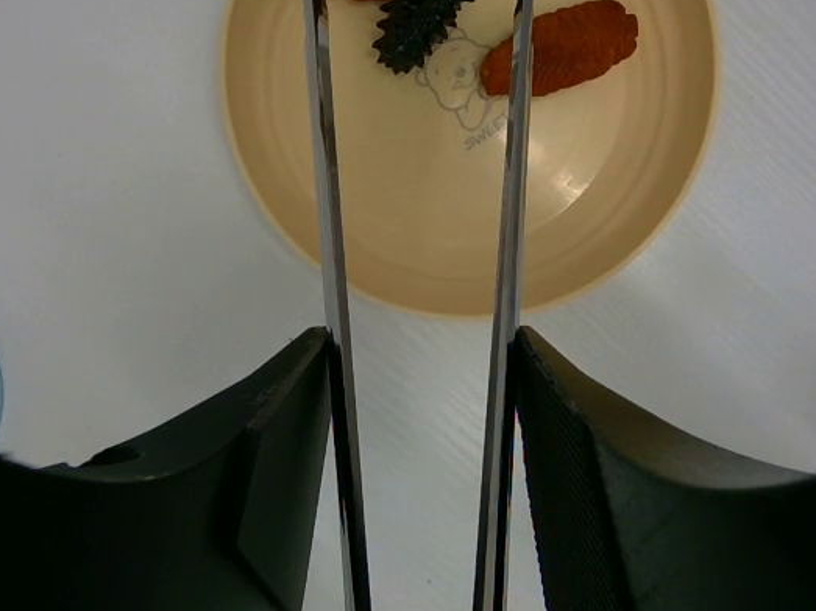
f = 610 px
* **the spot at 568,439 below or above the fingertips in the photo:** below
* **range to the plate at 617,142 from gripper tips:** 163mm
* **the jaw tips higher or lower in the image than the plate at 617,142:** lower
